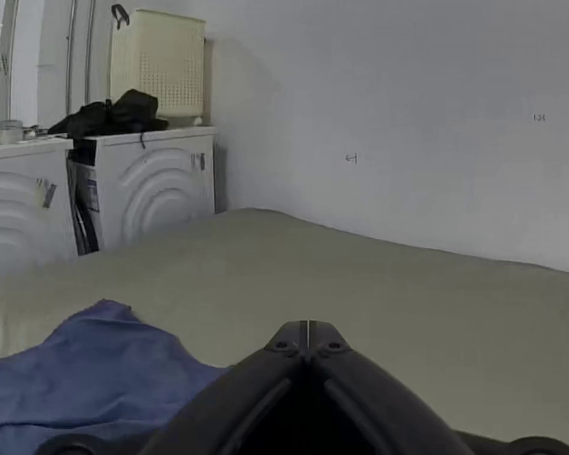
The distance between the camera and point [99, 147] comes out to 38.0 in.
The distance between the camera and point [540, 156] comes out to 32.7 in.
The distance between the camera and point [366, 116] comes out to 44.3 in.
The distance between the camera and point [440, 225] comes out to 42.2 in.
The distance between the camera and point [411, 82] comes out to 39.4 in.
The distance between the camera and point [350, 193] comes out to 48.8 in.
